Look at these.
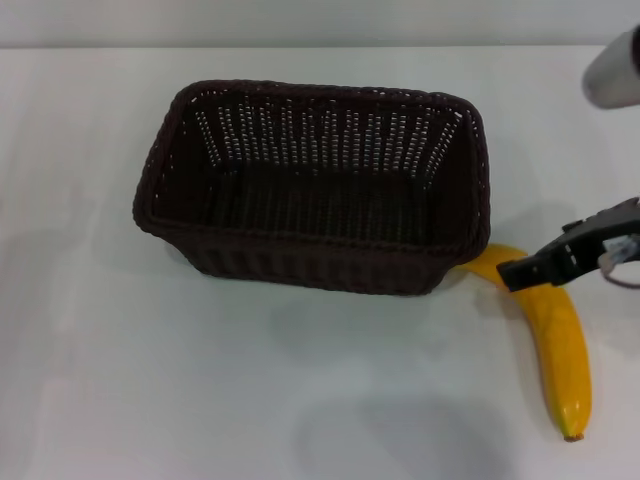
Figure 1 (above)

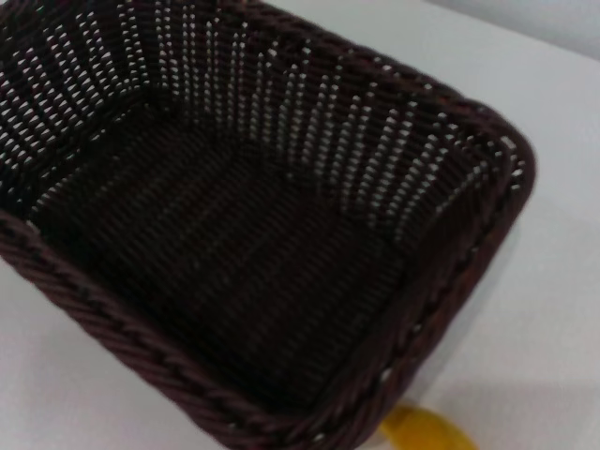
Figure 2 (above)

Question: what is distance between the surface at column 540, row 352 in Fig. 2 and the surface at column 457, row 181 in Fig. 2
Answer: 12.2 centimetres.

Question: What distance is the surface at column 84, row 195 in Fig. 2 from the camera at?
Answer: 41.0 centimetres.

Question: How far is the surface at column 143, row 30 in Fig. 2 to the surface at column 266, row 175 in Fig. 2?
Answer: 13.2 centimetres.

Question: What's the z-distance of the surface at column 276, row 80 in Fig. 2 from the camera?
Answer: 36.4 centimetres.

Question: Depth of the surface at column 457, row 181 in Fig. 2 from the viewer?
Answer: 32.1 centimetres.

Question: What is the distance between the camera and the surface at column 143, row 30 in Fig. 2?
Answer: 40.2 centimetres.

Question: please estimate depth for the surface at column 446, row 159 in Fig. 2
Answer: 32.1 centimetres.

